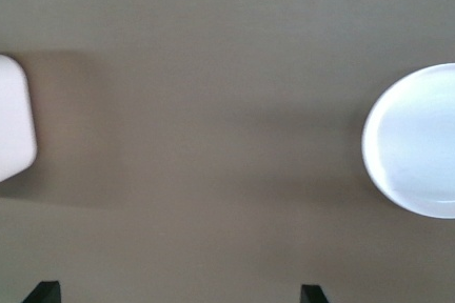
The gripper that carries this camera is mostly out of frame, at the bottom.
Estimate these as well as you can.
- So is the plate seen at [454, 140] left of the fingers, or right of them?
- Right.
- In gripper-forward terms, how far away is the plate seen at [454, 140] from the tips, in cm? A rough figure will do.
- 32 centimeters.
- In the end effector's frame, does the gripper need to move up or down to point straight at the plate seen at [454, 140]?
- Up.
